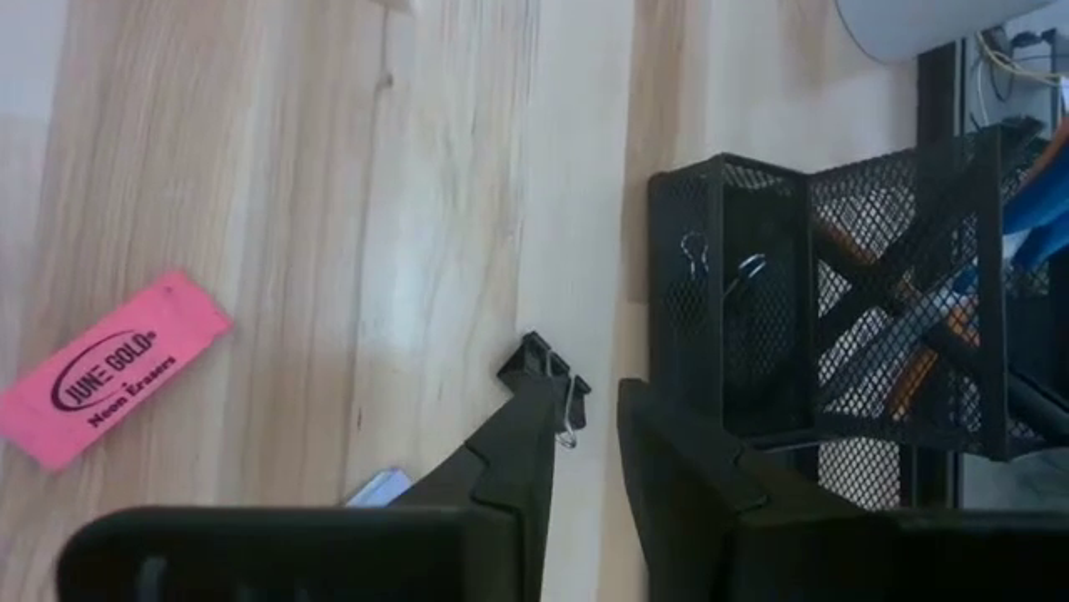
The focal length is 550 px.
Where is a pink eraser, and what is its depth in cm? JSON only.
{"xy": [109, 388], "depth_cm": 13.0}
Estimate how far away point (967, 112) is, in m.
0.326
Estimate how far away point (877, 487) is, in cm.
23.9
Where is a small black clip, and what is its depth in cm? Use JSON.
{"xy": [543, 362], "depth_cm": 18.6}
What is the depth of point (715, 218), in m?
0.190
